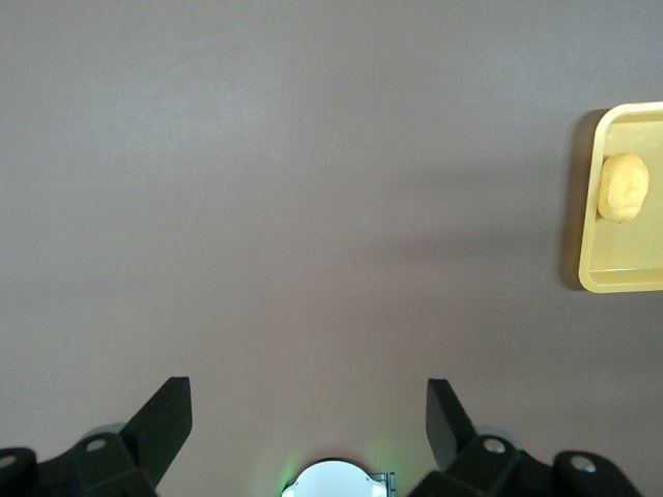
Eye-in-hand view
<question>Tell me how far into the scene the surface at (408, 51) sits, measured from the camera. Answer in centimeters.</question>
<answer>around 51.6 cm</answer>
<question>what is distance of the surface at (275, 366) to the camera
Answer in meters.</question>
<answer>around 0.630 m</answer>
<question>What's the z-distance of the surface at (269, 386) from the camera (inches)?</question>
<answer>around 25.2 in</answer>
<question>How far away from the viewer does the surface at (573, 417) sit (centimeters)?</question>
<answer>around 64.5 cm</answer>
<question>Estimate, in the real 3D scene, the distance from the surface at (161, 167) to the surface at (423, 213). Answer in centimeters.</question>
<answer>around 37.2 cm</answer>
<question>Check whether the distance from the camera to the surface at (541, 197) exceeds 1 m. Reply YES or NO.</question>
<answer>NO</answer>
